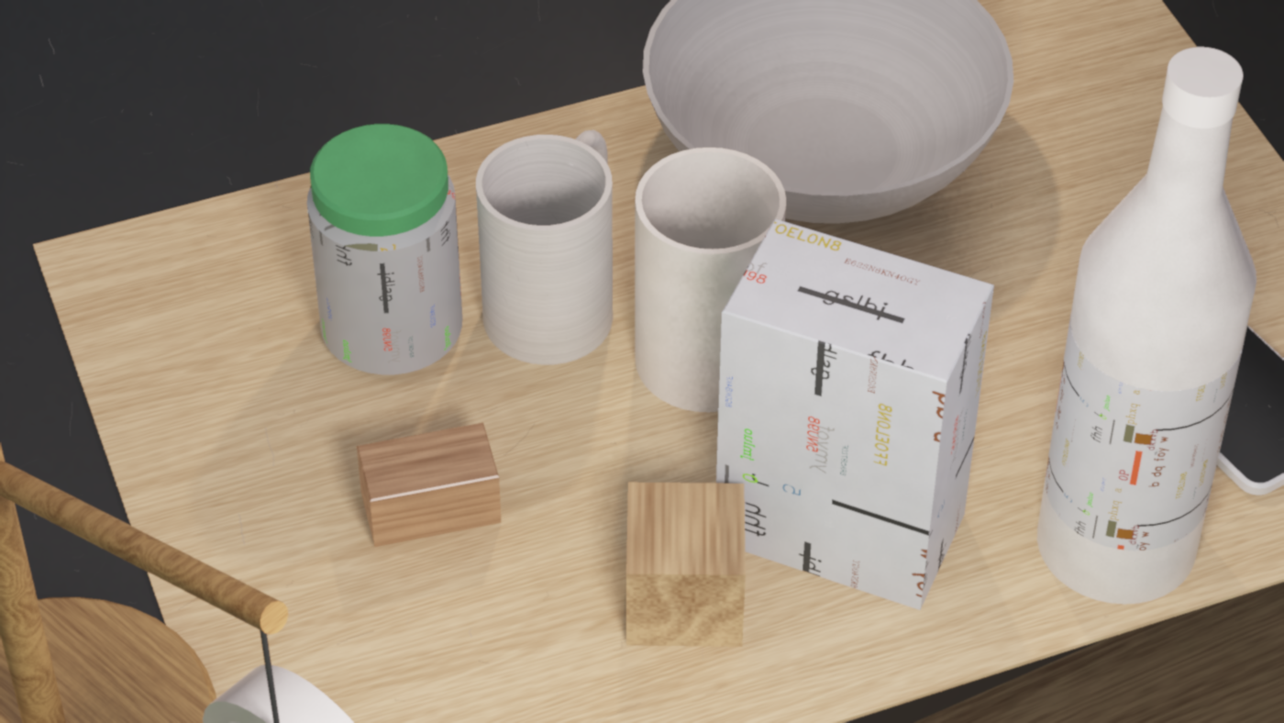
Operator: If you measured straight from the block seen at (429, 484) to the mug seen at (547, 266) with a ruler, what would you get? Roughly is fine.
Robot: Around 13 centimeters, point to point.
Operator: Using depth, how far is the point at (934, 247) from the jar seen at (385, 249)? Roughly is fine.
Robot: Looks like 31 centimeters.
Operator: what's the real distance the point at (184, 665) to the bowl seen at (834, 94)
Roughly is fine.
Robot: The distance is about 50 centimeters.
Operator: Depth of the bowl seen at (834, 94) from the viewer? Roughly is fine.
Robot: I'd estimate 165 centimeters.
